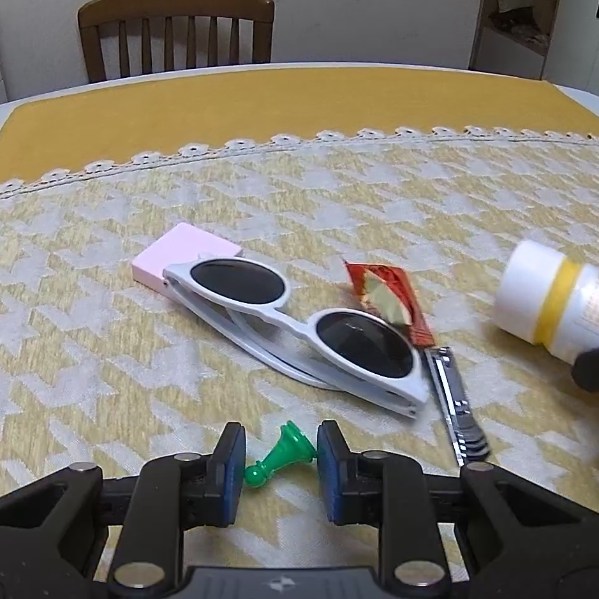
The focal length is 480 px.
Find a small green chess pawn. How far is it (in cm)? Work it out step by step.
Location: (281, 453)
Edge pixels: (248, 487), (305, 435)
Size in pixels = √((305 - 248)² + (487 - 435)²) = 77 px
True size ≈ 2.8 cm
Distance = focal length × true size / size in pixels = 480 × 2.8 / 77 = 17.5 cm
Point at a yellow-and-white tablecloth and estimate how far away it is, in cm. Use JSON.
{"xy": [93, 342], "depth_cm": 21.0}
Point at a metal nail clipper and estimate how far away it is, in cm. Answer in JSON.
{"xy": [457, 406], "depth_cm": 18.9}
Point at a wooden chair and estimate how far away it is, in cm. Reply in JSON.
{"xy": [177, 2], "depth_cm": 84.1}
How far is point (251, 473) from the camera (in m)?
0.162
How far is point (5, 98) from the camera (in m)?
0.884
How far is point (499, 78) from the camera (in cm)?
50.4
